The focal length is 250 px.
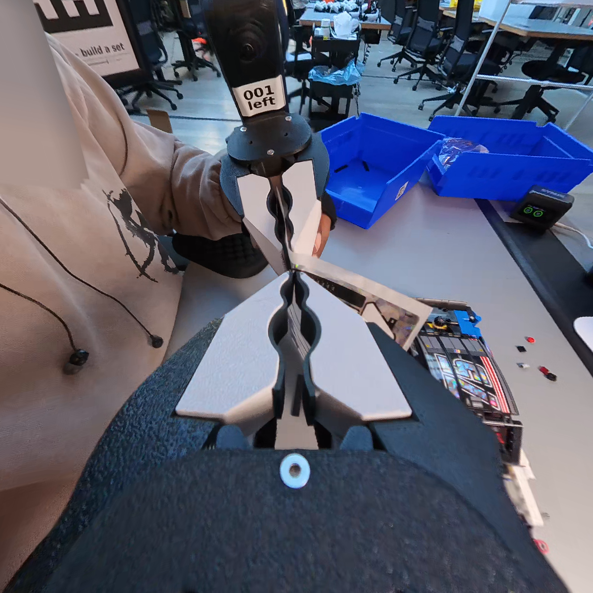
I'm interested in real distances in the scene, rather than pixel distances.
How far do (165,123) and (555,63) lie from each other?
11.433 ft

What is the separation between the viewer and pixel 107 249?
0.252 metres

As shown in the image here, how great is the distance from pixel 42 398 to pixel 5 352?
44mm

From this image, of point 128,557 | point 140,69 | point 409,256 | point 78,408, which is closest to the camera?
point 128,557

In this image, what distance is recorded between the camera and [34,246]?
0.191 meters

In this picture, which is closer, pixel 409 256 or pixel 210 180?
pixel 210 180

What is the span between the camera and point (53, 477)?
197 millimetres

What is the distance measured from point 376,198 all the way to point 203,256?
401 millimetres

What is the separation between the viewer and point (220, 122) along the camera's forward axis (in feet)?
8.834

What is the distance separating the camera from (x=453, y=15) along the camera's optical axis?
330.1 cm

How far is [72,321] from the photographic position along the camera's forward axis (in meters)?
0.214

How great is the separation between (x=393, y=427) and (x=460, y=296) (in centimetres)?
41.3

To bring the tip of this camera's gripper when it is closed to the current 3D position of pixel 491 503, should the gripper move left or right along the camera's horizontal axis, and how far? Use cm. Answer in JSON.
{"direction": "right", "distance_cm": 3.8}

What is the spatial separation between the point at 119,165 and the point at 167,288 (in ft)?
0.551

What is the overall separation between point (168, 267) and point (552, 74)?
3982 mm

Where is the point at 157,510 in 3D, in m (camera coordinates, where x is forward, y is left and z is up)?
(0.044, 0.025, -0.038)

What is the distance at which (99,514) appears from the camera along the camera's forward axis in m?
0.046

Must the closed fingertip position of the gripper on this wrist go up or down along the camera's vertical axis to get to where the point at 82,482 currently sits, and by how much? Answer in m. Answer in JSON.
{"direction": "down", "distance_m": 0.053}

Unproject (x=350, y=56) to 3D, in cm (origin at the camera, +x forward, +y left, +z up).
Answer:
(209.6, -45.4, 202.0)

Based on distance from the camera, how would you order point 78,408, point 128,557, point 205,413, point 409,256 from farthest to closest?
point 409,256 → point 78,408 → point 205,413 → point 128,557

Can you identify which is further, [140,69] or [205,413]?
[140,69]

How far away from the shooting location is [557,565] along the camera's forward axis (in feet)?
0.700

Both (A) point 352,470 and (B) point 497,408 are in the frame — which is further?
(B) point 497,408

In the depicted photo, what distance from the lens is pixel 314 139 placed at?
207mm

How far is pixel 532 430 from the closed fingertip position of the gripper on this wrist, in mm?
336

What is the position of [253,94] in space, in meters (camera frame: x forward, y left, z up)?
(0.196, 0.034, 0.159)

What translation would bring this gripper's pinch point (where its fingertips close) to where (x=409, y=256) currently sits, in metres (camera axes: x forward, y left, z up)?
(0.299, -0.205, 0.058)
